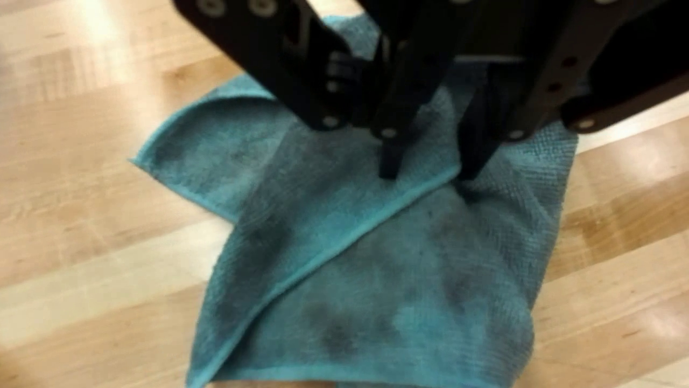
Prompt: Roughly how far is the spot at (239, 140) from the spot at (638, 287) in the actual scene (cm)?
Response: Approximately 20.8 centimeters.

Prompt: Depth estimate for the spot at (151, 226), please. Report lengths in cm.
Response: That's 18.9 centimeters.

Prompt: The spot at (205, 61) is how far from the spot at (212, 246) (cm)?
Response: Straight line: 9.0 centimeters.

Prompt: Please compute the straight-line distance between the spot at (574, 200) and the spot at (117, 333). Report lengths in cm.
Response: The distance is about 23.1 centimeters.

